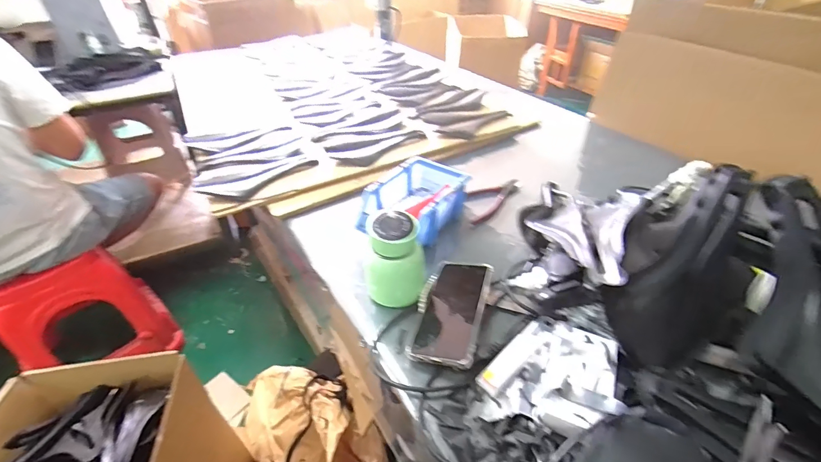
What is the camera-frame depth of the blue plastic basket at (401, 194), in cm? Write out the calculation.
Edge pixels: (364, 189), (461, 211)
Actual span across the view: about 16.9 cm
Span in pixels = sqrt((461 - 364)^2 + (211 - 189)^2) = 99 px
Focal length: about 390 px
Distance from the camera = focal length * actual span / span in pixels = 390 * 16.9 / 99 = 66.6 cm
